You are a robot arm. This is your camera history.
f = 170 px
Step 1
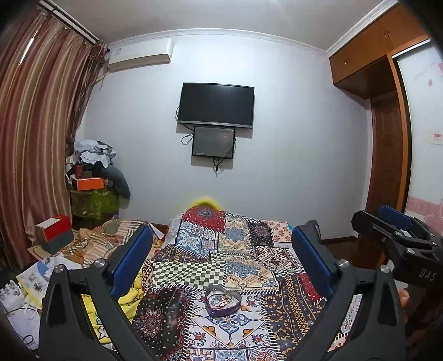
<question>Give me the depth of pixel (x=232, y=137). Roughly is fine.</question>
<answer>5 feet</answer>
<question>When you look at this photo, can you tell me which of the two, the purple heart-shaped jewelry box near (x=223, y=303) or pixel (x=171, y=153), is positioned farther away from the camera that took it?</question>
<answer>pixel (x=171, y=153)</answer>
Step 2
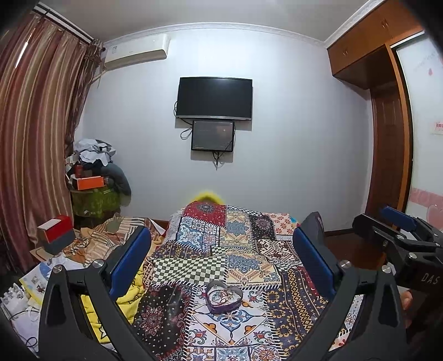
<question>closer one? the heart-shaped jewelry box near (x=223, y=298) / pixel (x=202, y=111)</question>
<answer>the heart-shaped jewelry box near (x=223, y=298)</answer>
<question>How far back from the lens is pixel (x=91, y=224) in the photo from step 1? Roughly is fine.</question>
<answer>4 feet</answer>
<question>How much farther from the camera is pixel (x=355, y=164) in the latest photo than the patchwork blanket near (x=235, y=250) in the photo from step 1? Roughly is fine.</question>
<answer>3 feet</answer>
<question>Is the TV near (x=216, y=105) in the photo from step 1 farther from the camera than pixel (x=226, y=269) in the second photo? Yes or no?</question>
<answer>yes</answer>
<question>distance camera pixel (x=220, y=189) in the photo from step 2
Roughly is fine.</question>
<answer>6 feet</answer>
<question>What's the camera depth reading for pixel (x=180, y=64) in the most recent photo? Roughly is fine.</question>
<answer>5 feet</answer>
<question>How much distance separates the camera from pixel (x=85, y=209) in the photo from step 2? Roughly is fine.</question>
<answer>4 feet</answer>
